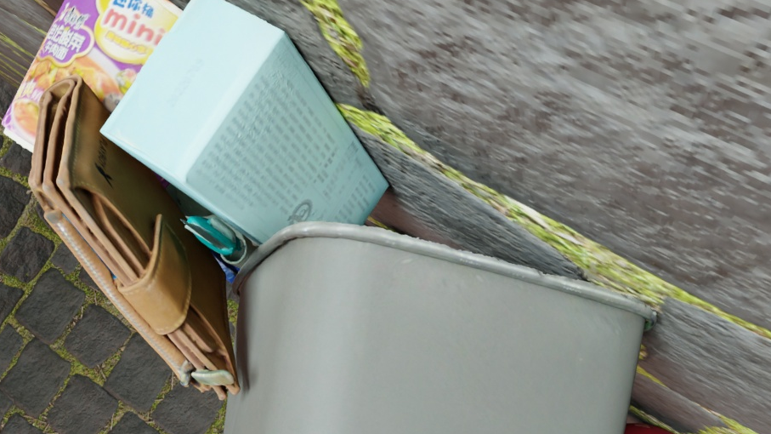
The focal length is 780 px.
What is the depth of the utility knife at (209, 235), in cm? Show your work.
Opposite edges: (187, 216), (234, 253)
Physical size parallel to the image plane: about 2.8 cm
Apparent size = sqrt((234 - 187)^2 + (253 - 216)^2) = 60 px
Depth = focal length * physical size / apparent size = 780 * 2.8 / 60 = 36.4 cm
